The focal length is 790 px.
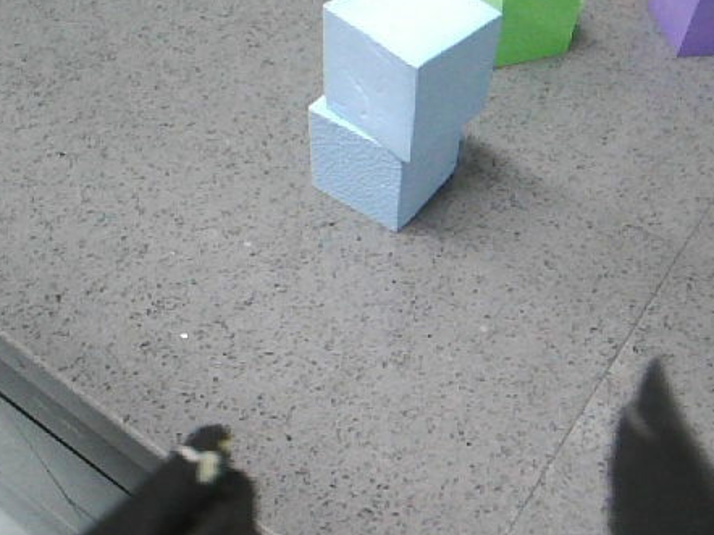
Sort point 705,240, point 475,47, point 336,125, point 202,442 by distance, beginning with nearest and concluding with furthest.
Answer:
point 202,442, point 475,47, point 336,125, point 705,240

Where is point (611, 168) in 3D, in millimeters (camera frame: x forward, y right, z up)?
(472, 154, 60)

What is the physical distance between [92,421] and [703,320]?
0.31m

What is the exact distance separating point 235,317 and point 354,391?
73 millimetres

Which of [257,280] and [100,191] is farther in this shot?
[100,191]

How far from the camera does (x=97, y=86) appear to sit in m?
0.51

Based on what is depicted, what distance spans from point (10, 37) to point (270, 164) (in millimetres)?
204

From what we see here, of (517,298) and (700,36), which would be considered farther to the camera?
(700,36)

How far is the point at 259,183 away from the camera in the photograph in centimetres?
45.9

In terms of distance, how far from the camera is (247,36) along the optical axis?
54.2 cm

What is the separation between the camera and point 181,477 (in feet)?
0.32

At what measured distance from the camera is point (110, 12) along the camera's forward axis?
55.3cm

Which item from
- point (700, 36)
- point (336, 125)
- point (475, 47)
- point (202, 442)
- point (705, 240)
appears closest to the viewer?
point (202, 442)

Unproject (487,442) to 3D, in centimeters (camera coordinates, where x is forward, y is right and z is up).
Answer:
(36.2, 6.0, -8.0)

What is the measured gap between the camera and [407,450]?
359mm

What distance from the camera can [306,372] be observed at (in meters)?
0.38

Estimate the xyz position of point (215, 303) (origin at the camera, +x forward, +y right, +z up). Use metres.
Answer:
(0.407, -0.071, -0.018)

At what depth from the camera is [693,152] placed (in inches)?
18.99

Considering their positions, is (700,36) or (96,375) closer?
(96,375)

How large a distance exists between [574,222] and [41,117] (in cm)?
31.9

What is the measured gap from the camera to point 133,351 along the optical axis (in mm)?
389

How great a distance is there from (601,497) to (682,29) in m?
0.34

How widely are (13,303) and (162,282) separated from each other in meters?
0.07
